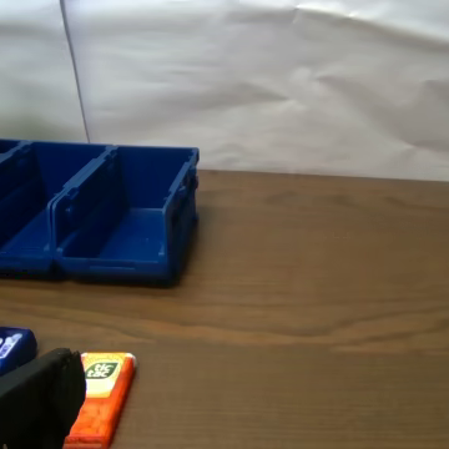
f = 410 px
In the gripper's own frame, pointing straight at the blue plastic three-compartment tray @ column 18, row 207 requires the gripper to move down.
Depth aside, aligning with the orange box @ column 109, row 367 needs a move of 119 millimeters left and 144 millimeters down.
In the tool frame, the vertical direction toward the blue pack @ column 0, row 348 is down.
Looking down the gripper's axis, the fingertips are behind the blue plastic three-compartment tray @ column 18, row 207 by 323 millimeters.
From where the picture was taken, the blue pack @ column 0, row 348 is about 279 millimeters away.
